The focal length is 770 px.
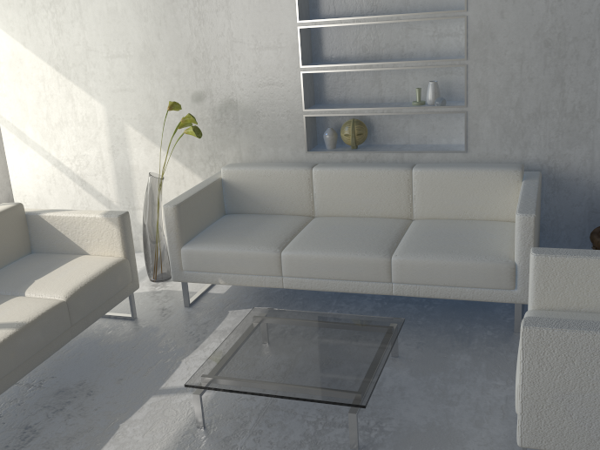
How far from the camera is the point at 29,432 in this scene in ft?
10.2

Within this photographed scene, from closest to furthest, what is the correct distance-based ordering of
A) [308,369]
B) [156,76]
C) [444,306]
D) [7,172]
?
[308,369] < [444,306] < [156,76] < [7,172]

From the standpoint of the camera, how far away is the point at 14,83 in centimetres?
512

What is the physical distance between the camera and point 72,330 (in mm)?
3565

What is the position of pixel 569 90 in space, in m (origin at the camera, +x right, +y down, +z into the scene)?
(1.39, -0.70, 4.08)

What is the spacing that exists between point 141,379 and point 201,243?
903mm

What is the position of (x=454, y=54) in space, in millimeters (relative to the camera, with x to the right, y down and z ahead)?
(865, -960, 4413)

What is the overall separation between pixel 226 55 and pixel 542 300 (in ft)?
8.01

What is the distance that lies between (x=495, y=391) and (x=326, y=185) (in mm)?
1632

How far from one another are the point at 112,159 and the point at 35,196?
2.38 ft

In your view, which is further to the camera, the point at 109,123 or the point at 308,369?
the point at 109,123

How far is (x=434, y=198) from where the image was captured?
4229mm

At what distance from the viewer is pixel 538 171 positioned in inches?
166

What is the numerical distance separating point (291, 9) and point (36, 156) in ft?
6.88

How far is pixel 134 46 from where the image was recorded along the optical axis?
15.6 feet

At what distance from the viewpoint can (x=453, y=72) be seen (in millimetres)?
4444

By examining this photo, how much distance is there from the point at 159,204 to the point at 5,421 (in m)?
1.70

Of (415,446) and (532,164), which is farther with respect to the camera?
(532,164)

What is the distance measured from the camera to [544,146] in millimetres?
4209

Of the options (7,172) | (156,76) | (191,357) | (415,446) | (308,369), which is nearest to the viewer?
(415,446)

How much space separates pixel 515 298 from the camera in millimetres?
3644

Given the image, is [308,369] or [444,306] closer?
[308,369]

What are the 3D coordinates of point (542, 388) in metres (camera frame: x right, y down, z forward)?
(0.76, 0.52, 2.47)
